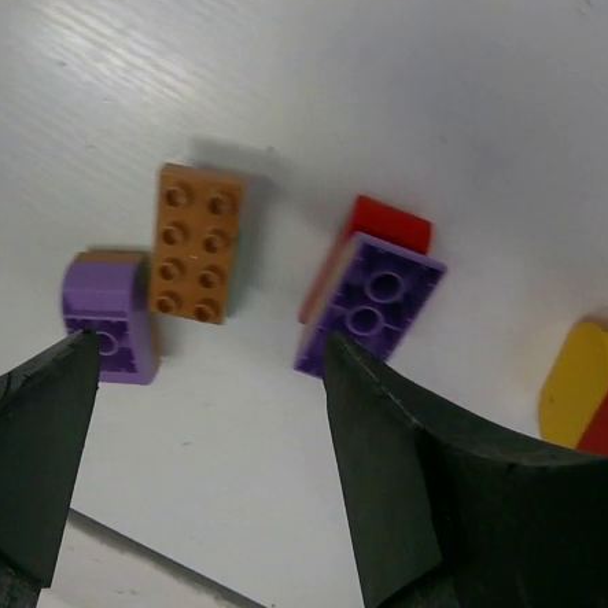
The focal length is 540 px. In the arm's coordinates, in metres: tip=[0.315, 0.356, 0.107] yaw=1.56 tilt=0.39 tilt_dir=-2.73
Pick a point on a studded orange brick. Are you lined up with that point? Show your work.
Studded orange brick: at (199, 202)
Spot straight below the gripper: (253, 214)
Gap right in the image ≈ -0.015 m
Gap up in the image ≈ 0.016 m
Image right, in the arm's axes = (cos(yaw), sin(yaw)) = (cos(1.56), sin(1.56)) = (0.011, 1.000)
Image up, in the arm's axes = (-sin(yaw), cos(yaw)) = (-1.000, 0.011)
Move = gap right × image right + gap up × image up = -0.015 × (0.011, 1.000) + 0.016 × (-1.000, 0.011) = (-0.016, -0.015) m
Goal = tip + move = (0.315, 0.356) + (-0.016, -0.015) = (0.299, 0.341) m
Length of the move = √((-0.016)² + (-0.015)²) = 0.022 m
Lined up (within 0.02 m)? 0.022 ≥ 0.02, so no
